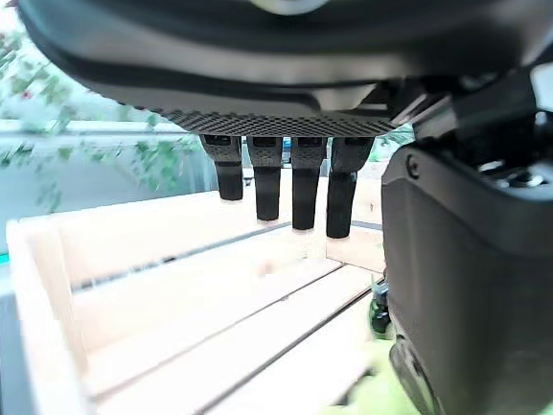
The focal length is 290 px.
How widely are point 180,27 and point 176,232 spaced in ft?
1.009

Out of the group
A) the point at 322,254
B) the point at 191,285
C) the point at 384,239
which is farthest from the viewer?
the point at 322,254

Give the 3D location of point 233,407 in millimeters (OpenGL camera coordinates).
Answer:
(-28, -132, -185)

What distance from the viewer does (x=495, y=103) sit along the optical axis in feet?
0.185

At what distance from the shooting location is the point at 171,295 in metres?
0.328

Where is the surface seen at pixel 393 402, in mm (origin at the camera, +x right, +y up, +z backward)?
(69, -115, -166)

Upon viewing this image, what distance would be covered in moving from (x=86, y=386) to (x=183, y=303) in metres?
0.118

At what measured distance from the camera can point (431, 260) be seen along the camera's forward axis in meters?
0.068

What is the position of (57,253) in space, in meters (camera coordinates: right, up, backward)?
(-0.194, -0.041, -0.259)

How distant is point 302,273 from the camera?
0.376m

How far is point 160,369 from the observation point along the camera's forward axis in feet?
0.753

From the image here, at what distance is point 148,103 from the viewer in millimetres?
62

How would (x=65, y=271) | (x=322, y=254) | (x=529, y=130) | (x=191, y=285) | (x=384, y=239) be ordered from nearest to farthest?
(x=529, y=130), (x=384, y=239), (x=65, y=271), (x=191, y=285), (x=322, y=254)

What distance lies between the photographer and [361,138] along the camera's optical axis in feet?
0.375

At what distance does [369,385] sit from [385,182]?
16.3cm

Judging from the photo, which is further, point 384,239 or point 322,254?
point 322,254

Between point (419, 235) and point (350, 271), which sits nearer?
point (419, 235)

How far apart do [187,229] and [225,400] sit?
195 mm

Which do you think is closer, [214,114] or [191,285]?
[214,114]

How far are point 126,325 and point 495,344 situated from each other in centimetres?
32.3

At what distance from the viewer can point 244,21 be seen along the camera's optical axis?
1.83 inches

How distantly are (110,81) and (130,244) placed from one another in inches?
11.04

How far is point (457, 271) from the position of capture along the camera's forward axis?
6.2 cm
